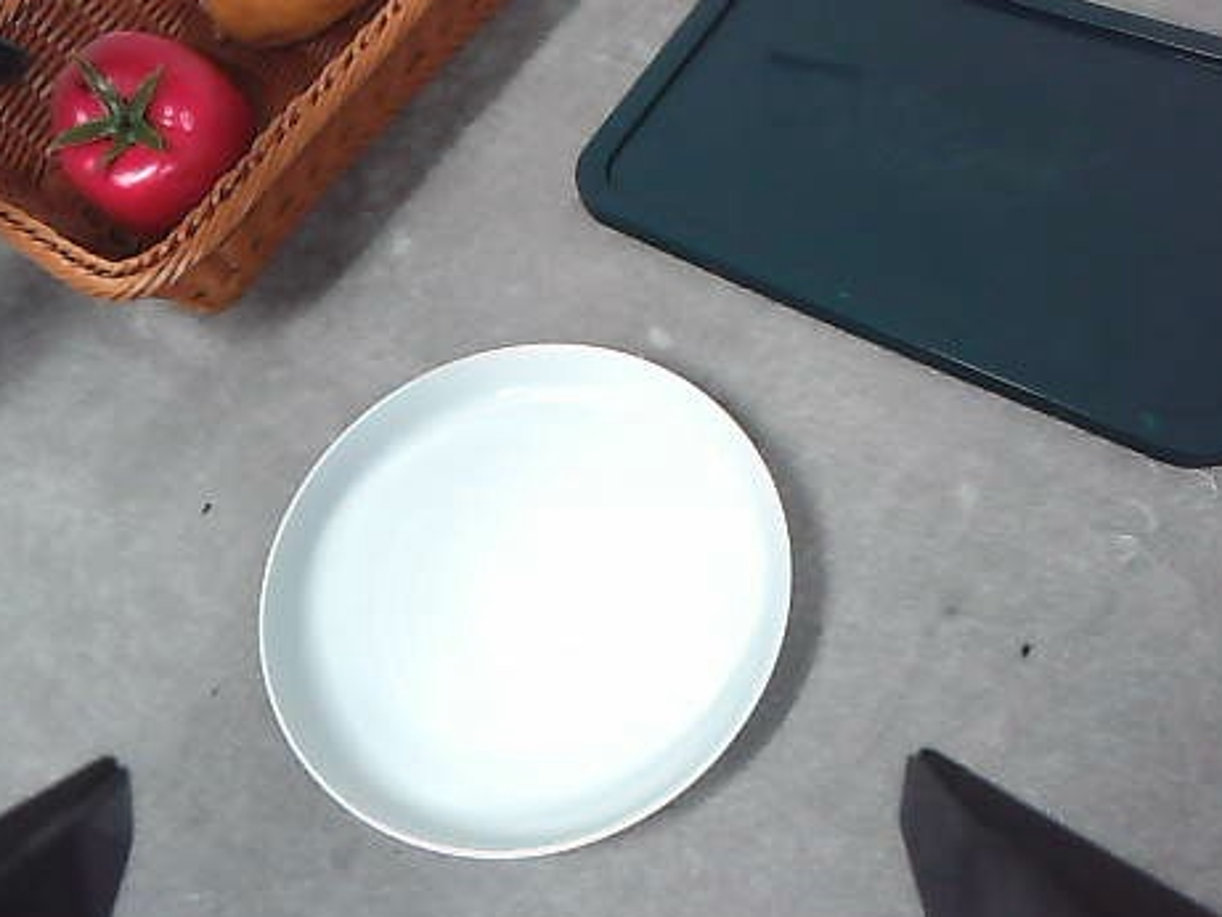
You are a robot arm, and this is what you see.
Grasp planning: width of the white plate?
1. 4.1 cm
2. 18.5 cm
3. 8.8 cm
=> 2
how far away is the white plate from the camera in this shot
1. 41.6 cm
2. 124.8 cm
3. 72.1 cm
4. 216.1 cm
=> 1
